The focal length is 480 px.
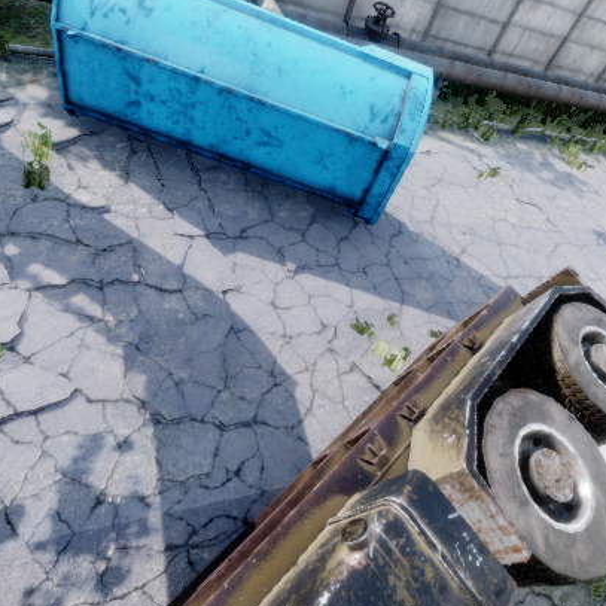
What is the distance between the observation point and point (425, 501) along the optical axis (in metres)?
2.61

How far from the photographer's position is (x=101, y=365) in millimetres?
5914

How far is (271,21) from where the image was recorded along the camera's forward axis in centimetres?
710

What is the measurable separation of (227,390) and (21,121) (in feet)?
19.8

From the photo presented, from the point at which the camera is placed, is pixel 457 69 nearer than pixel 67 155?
No

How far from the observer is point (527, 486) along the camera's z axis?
338 cm

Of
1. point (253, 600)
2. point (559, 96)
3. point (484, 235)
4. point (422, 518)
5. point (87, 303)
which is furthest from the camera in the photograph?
point (559, 96)

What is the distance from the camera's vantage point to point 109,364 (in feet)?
19.5

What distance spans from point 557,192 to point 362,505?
12.3 meters

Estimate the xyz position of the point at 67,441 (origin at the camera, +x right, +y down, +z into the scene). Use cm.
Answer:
(-246, 143, 530)

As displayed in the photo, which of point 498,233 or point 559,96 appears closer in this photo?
point 498,233

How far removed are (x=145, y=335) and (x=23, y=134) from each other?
13.4 feet

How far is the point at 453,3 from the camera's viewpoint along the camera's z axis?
14.3 m

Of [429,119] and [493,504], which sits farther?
[429,119]

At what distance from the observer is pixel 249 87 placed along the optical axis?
6965 millimetres

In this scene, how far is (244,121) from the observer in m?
7.40

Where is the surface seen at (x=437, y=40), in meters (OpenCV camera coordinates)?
(4.54, -8.87, 15.21)

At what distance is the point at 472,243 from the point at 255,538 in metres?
7.82

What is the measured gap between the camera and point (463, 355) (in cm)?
452

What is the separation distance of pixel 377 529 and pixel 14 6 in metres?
13.0

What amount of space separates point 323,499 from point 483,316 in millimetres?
2651

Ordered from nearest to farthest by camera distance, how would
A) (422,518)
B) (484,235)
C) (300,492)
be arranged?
(422,518)
(300,492)
(484,235)

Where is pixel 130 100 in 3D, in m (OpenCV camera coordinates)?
(-2.72, -3.23, 7.51)
